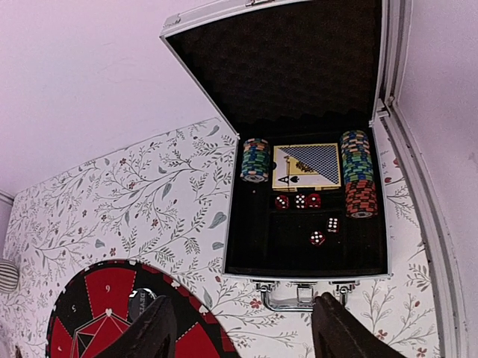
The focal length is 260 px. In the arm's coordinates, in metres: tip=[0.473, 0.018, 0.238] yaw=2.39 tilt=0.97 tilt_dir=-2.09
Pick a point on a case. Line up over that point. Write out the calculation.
Case: at (289, 71)
Where the gripper would land: (301, 301)
Error right in the image ~ 0.030 m (measured in the arm's xy plane; from this camera angle, the point appears left of the landing spot)
Error up in the image ~ 0.225 m
Image right, in the arm's axes = (cos(yaw), sin(yaw)) = (cos(2.39), sin(2.39)) = (-0.731, 0.683)
Image up, in the arm's axes = (-sin(yaw), cos(yaw)) = (-0.683, -0.731)
Move = error right * image right + error up * image up = 0.030 * (-0.731, 0.683) + 0.225 * (-0.683, -0.731) = (-0.176, -0.144) m
New position = tip + move = (0.473, 0.018) + (-0.176, -0.144) = (0.297, -0.126) m
Distance to move = sqrt((-0.176)**2 + (-0.144)**2) = 0.227 m
Already lined up (within 0.02 m)? 0.227 >= 0.02, so no
